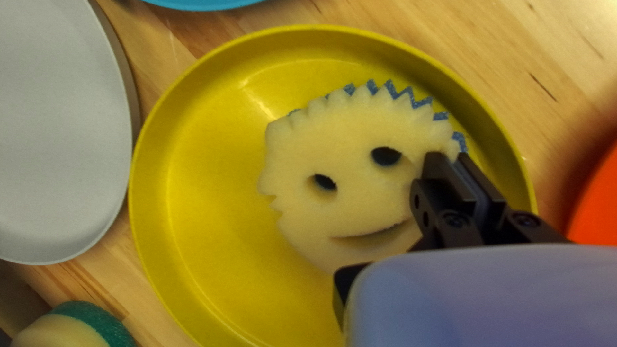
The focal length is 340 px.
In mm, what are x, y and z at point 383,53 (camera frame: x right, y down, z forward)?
(40, -67, 179)

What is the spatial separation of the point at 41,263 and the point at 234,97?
0.692ft

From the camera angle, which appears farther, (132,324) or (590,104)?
(132,324)

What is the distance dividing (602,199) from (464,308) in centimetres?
17.3

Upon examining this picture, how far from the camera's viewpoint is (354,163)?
0.159m

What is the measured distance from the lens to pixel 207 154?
0.234 m

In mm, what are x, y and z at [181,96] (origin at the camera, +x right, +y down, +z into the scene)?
(-77, -52, 211)

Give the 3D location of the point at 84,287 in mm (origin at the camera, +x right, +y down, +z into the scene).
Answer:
(-200, 94, 307)

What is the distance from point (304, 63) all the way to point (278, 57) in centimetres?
1.6

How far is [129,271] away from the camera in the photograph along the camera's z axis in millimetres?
289

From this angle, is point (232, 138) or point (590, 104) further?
point (232, 138)

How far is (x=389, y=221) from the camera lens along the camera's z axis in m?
0.168

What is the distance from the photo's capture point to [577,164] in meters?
0.184

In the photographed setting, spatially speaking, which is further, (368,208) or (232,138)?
(232,138)

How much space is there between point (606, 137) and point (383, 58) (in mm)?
122

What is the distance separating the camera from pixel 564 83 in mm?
175

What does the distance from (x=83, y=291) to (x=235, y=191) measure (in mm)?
192

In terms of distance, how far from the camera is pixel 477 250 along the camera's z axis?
0.080m

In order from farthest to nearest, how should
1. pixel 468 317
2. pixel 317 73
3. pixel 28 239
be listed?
pixel 28 239 > pixel 317 73 > pixel 468 317

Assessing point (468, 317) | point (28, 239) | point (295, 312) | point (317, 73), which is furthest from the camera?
point (28, 239)

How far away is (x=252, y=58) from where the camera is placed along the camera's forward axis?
0.202 m

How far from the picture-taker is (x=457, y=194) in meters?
0.120

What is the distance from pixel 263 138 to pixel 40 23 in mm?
176
